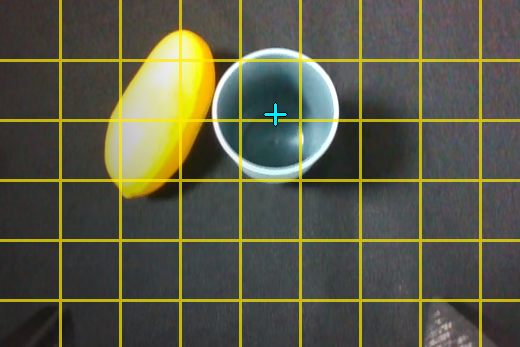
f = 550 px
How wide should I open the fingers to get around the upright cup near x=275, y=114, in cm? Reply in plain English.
It measures about 7.4 cm.
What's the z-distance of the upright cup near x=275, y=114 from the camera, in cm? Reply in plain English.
42.2 cm, roughly.
